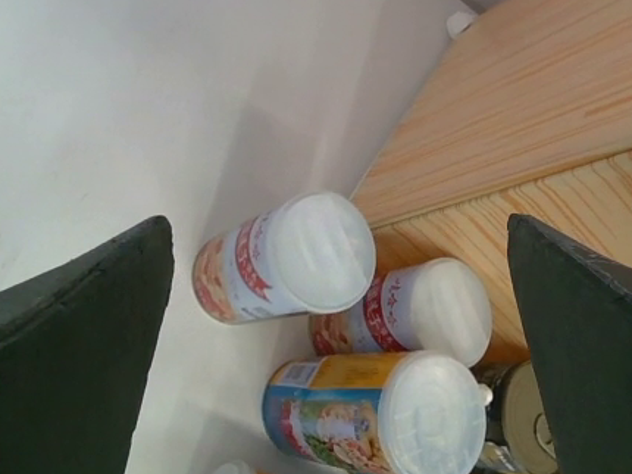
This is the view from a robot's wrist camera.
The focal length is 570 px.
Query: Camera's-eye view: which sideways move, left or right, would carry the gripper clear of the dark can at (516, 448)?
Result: Left.
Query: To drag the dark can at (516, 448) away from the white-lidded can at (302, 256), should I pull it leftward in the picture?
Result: No.
